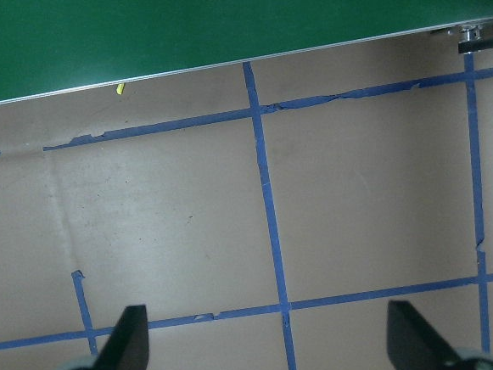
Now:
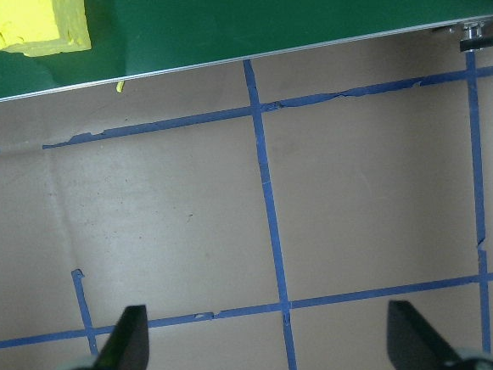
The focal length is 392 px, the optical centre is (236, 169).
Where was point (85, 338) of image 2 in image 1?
[85, 339]
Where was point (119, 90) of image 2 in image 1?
[119, 92]
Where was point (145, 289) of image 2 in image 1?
[145, 291]
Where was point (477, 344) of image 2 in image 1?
[477, 344]
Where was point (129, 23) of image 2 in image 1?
[129, 26]
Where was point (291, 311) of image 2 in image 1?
[291, 312]
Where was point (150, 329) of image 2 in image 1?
[150, 330]
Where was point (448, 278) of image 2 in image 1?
[447, 279]
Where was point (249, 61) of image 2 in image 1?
[248, 63]
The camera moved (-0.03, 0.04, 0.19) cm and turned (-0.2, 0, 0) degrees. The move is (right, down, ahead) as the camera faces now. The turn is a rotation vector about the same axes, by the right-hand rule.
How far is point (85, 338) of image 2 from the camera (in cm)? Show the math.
Match in image 1: (85, 339)
Lens distortion: small
Without the rotation = (85, 339) rotated by (0.2, 0, 0) degrees = (85, 337)
Parallax in y = 337 - 338 = -1 px, too small to triangulate
Estimated depth ≈ 50.0 cm
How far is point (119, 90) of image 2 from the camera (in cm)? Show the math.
Match in image 1: (119, 92)
Lens distortion: small
Without the rotation = (119, 92) rotated by (0.2, 0, 0) degrees = (119, 91)
Parallax in y = 91 - 90 = 1 px, too small to triangulate
Estimated depth ≈ 43.3 cm
